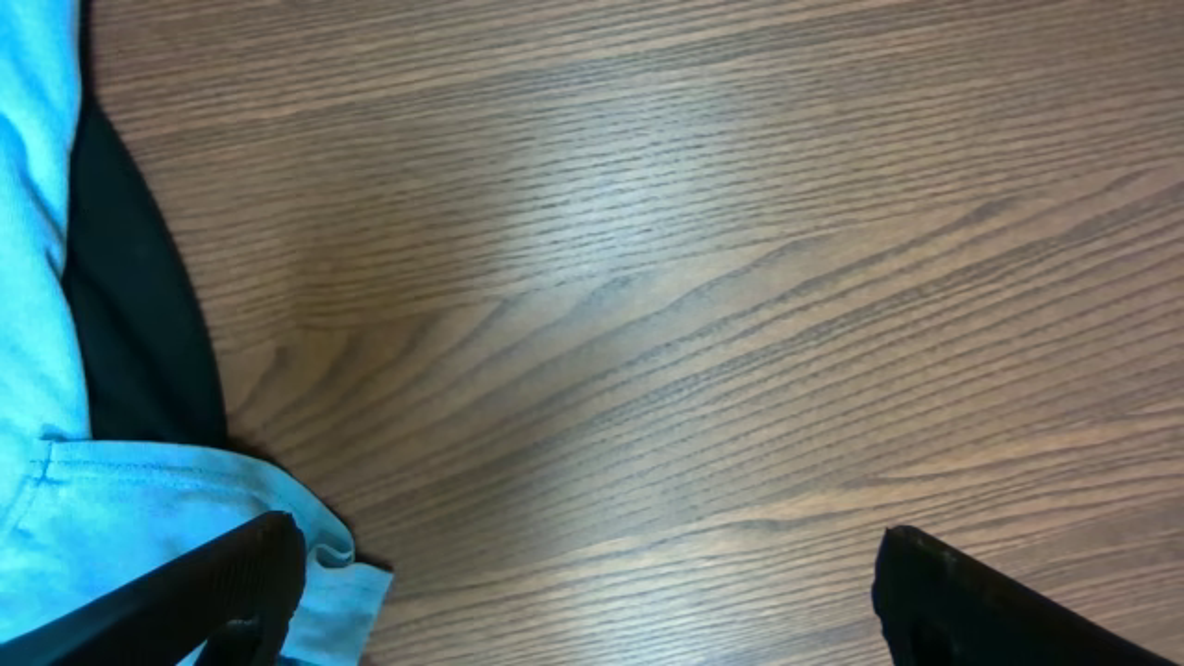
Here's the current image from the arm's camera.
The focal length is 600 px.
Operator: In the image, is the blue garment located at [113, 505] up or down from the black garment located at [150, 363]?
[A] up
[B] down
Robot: B
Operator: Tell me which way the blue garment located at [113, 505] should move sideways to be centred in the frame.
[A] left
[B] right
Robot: B
